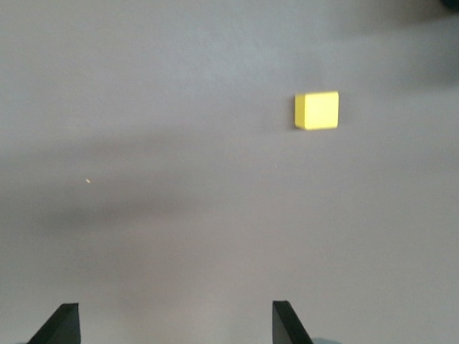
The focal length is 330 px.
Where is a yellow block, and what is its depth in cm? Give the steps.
Location: (317, 108)
Edges: (295, 110), (338, 110)
Size in pixels = 338 - 295 = 43 px
True size ≈ 6.2 cm
Distance = focal length · true size / size in pixels = 330 · 6.2 / 43 = 47.6 cm
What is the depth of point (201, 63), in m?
0.50
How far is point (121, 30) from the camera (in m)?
0.48
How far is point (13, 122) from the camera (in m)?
0.51
